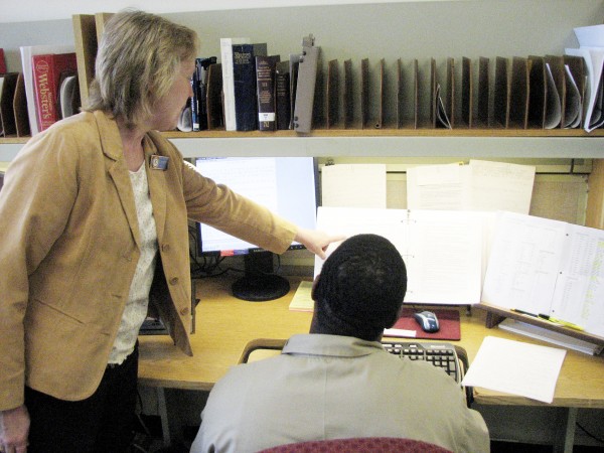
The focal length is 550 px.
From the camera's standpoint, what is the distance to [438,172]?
6.13ft

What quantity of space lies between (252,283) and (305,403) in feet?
3.72

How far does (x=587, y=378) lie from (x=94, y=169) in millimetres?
1305

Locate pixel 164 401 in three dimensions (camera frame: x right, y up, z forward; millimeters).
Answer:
(-491, -624, 1957)

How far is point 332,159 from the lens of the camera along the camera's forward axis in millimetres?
1962

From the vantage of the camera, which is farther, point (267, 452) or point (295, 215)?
point (295, 215)

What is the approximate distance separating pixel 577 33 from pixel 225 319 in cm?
142

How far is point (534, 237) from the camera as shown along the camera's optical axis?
164 centimetres

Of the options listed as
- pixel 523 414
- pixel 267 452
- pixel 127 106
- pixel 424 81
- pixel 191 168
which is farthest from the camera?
pixel 523 414

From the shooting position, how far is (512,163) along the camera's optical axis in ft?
6.04

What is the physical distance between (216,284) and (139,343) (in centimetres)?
46

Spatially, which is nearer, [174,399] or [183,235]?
[183,235]

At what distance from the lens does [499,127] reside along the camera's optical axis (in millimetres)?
1619

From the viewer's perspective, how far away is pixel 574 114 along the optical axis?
5.13 ft

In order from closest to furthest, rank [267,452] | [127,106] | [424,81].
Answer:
[267,452], [127,106], [424,81]

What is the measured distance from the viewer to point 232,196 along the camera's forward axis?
1.64m

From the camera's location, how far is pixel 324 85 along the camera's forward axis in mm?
1729

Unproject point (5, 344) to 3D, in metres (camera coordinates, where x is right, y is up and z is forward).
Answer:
(-0.60, -0.24, 1.11)

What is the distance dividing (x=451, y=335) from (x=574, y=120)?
715 mm

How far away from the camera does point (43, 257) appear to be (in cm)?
112

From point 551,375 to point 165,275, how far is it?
102 cm

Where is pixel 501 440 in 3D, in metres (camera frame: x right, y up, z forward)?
(0.80, -0.86, 2.20)

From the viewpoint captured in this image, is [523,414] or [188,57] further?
[523,414]
